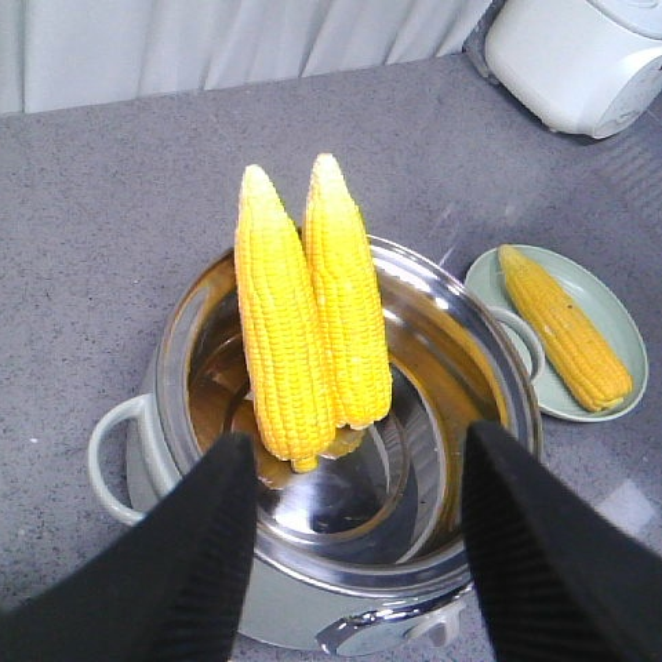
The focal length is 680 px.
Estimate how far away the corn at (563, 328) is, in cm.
65.5
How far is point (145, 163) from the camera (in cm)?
64.0
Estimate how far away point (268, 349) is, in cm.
40.6
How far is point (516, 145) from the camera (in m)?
0.888
